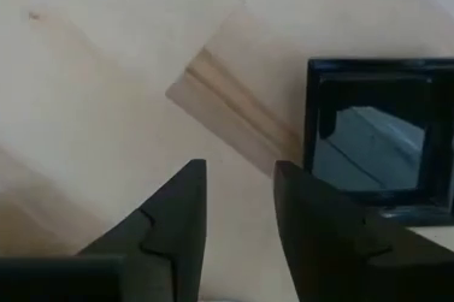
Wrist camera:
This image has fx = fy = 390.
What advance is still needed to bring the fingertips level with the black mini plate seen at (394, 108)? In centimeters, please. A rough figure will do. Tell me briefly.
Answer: Looks like 4 centimeters.
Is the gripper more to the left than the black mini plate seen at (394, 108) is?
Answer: Yes.
